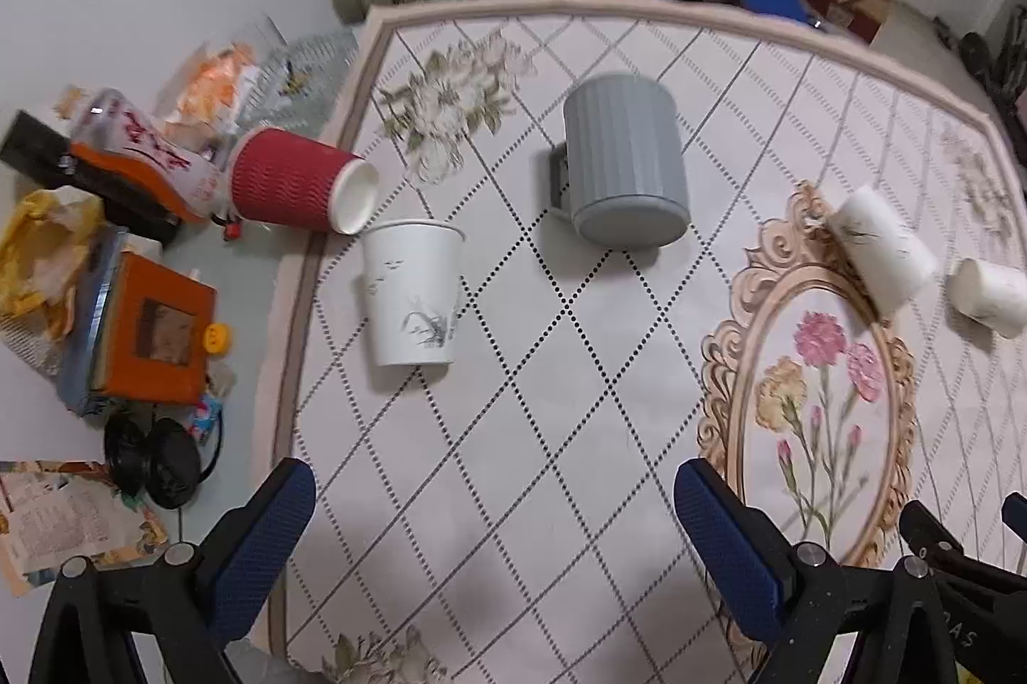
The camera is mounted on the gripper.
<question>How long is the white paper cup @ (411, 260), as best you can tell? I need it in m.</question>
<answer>0.088</answer>
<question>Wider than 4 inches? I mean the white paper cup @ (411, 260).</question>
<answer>no</answer>
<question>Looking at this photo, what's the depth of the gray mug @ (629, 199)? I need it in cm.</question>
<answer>23.9</answer>
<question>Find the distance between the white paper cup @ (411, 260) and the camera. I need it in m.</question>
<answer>0.260</answer>
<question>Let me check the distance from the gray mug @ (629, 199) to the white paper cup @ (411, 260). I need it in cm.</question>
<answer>13.5</answer>
